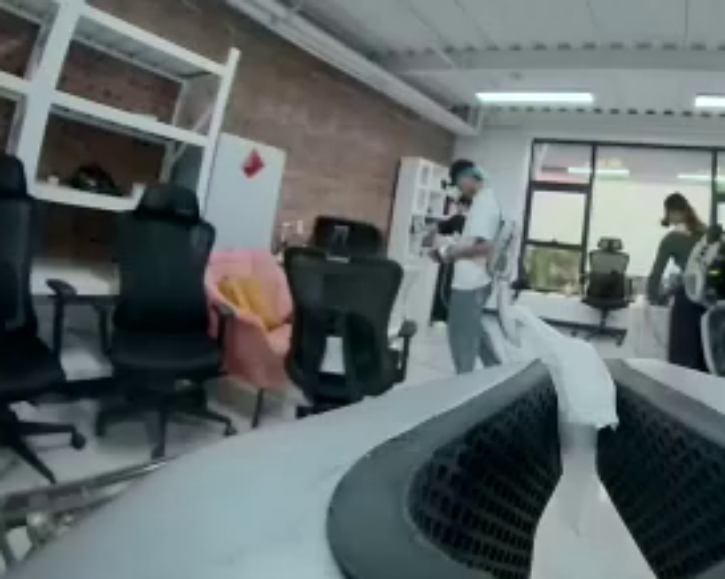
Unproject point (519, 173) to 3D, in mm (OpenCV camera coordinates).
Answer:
(2014, -1514, 5019)

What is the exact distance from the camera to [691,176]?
364.7cm

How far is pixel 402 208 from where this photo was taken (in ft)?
15.12

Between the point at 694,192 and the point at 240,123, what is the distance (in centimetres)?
496.8

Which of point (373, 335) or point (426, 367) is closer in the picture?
point (373, 335)

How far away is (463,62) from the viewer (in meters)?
3.40

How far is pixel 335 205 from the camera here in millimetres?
4171

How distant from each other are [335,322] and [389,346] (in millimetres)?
258

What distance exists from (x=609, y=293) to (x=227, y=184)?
4.01 m

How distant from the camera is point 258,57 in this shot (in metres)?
3.15

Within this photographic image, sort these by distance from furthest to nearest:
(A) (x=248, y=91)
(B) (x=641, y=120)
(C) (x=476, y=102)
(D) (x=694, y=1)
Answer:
1. (C) (x=476, y=102)
2. (B) (x=641, y=120)
3. (A) (x=248, y=91)
4. (D) (x=694, y=1)

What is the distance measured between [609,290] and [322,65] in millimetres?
3978

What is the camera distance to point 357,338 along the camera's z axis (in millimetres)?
1935

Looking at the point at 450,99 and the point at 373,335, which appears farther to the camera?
the point at 450,99

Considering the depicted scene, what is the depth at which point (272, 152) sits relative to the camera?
283.0 cm

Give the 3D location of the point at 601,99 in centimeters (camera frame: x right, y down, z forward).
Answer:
(262.7, -216.5, 372.7)

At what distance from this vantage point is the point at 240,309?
7.756 feet

